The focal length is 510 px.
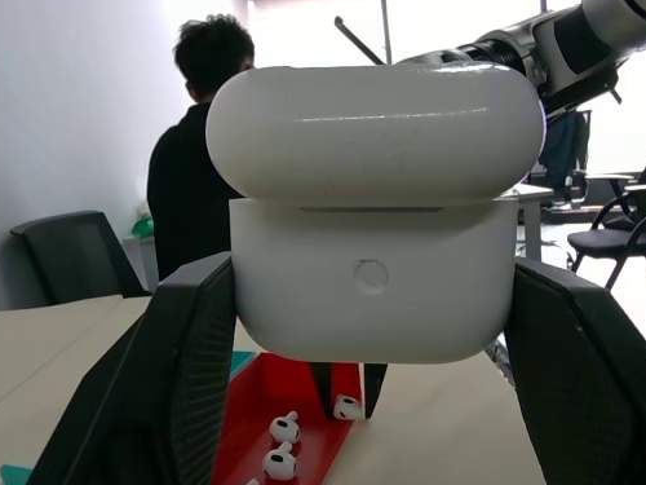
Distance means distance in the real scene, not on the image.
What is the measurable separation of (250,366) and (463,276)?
297 millimetres

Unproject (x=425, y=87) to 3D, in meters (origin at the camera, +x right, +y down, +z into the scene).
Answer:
(0.015, -0.023, 0.076)

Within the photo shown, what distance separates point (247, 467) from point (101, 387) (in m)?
0.258

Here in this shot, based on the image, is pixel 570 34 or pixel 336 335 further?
pixel 570 34

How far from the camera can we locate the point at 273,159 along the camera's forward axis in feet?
0.256

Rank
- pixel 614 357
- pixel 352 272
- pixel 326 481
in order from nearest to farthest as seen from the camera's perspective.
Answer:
pixel 614 357
pixel 352 272
pixel 326 481

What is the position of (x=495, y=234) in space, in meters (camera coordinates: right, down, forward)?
(0.029, -0.001, 0.085)

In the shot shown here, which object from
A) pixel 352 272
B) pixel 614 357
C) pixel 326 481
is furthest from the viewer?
pixel 326 481

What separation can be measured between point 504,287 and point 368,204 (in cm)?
2.8

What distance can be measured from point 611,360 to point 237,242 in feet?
0.201

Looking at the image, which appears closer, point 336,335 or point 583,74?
point 336,335

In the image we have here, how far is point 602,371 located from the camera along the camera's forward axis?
62 millimetres

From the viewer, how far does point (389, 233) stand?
0.281 feet

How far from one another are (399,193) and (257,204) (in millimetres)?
25

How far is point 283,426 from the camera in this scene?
1.008 feet

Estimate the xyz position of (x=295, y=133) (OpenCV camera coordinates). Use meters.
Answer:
(-0.004, -0.016, 0.076)

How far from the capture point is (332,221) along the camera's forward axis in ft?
0.284

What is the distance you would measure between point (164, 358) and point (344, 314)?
0.108 ft

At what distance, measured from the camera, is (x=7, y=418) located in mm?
410

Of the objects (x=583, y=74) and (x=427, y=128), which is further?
(x=583, y=74)

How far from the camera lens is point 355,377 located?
13.90 inches

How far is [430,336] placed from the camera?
8.7 cm

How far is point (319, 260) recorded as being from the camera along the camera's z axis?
88mm
